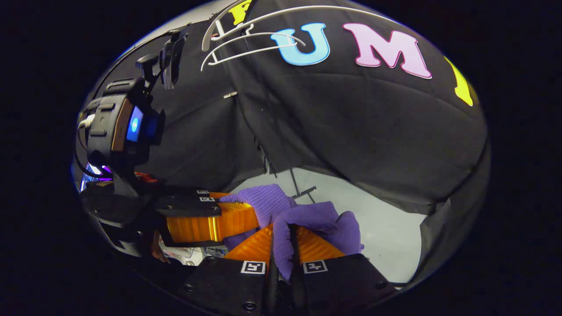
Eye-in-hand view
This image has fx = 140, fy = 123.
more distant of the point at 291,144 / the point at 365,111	The point at 291,144
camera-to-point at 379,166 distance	25.1 inches
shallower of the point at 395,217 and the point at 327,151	The point at 395,217
